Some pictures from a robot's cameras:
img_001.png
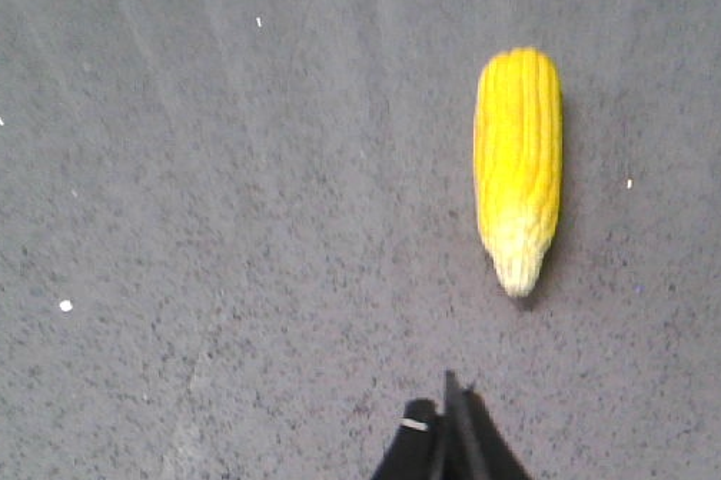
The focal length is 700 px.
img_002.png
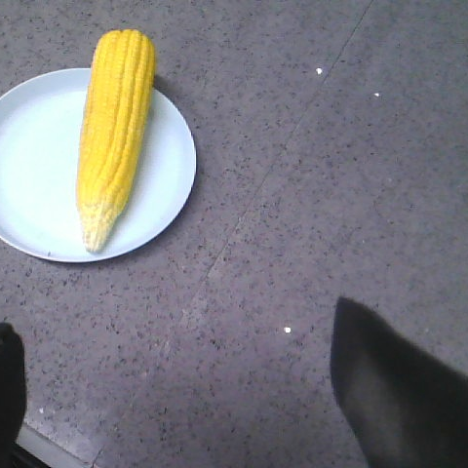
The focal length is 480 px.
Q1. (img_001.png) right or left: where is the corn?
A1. right

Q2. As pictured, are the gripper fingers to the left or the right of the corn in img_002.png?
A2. right

